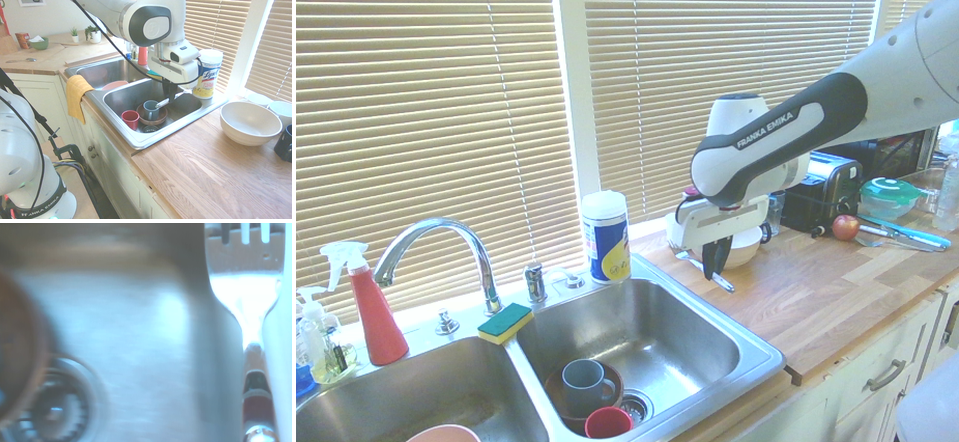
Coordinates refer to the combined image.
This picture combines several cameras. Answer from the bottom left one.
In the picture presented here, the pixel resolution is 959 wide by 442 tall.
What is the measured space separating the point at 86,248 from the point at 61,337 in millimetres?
58

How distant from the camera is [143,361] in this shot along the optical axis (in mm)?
274

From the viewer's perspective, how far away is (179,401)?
269mm

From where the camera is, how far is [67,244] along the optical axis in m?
0.288

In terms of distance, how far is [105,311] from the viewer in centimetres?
27.9

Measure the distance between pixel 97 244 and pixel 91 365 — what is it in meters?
0.077

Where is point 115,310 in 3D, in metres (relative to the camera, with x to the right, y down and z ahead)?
(-0.019, -0.014, 0.279)

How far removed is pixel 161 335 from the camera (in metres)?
0.276

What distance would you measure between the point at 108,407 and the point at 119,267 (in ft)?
0.284

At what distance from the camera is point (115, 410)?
0.886ft

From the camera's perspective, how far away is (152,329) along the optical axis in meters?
0.276

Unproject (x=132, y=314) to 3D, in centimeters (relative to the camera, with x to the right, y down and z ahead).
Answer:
(-0.8, -1.1, 27.8)

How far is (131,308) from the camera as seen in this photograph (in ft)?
0.915

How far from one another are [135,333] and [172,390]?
0.041 m
